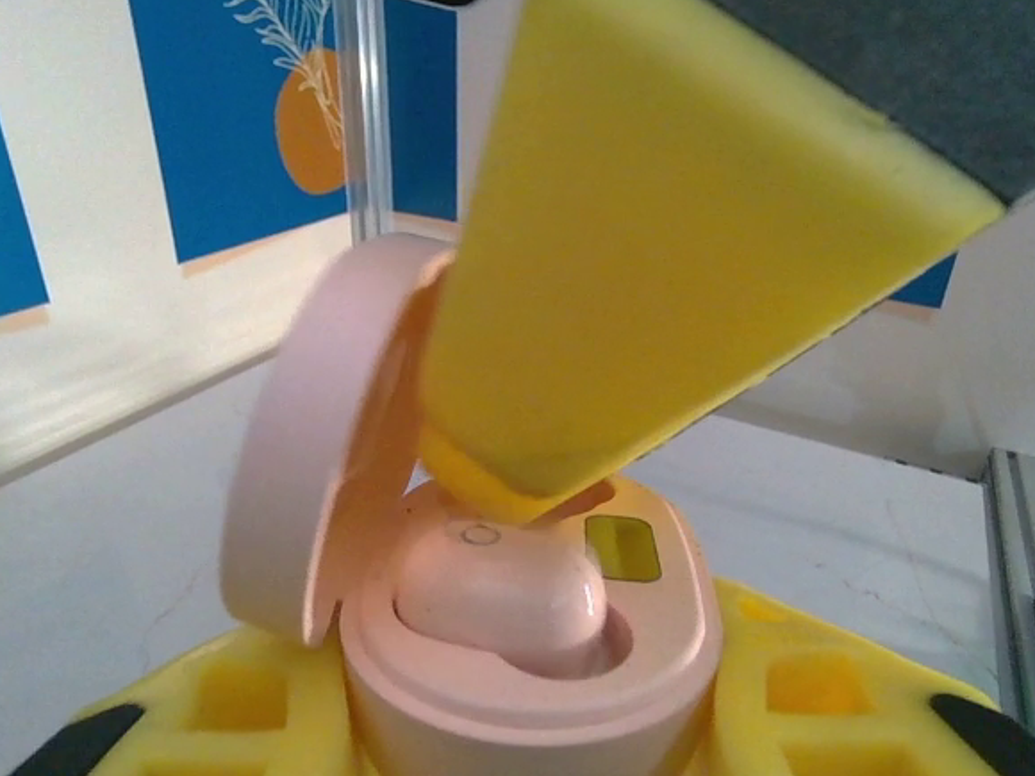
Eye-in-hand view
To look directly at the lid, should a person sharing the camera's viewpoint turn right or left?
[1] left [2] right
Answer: [1] left
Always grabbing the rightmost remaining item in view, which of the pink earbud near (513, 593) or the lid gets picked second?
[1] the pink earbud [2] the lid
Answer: [2] the lid
